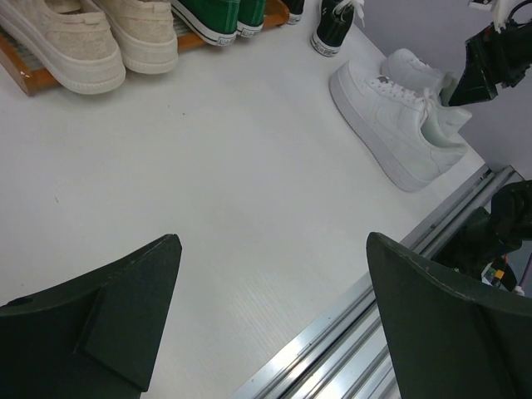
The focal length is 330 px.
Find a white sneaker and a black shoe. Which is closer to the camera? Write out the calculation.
White sneaker: at (394, 120), depth ≈ 53.0 cm
Black shoe: at (337, 12), depth ≈ 65.7 cm
Comparison: 53.0 < 65.7
Answer: white sneaker
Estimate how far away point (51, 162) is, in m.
0.366
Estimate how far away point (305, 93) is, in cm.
59.3
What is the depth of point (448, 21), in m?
0.699
